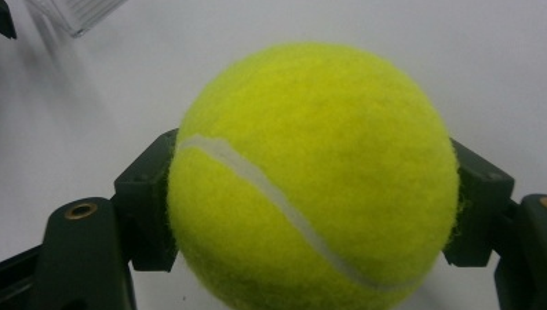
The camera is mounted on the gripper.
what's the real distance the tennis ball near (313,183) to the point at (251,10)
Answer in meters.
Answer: The distance is about 0.194 meters.
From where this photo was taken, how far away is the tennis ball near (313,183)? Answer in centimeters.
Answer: Around 5.3 centimeters.
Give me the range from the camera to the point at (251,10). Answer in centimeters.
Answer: The point at (251,10) sits about 21.2 centimeters away.
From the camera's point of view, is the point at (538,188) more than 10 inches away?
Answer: No.
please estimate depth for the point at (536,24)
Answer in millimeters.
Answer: About 154 millimeters.
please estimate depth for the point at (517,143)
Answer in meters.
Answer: The point at (517,143) sits about 0.136 meters away.
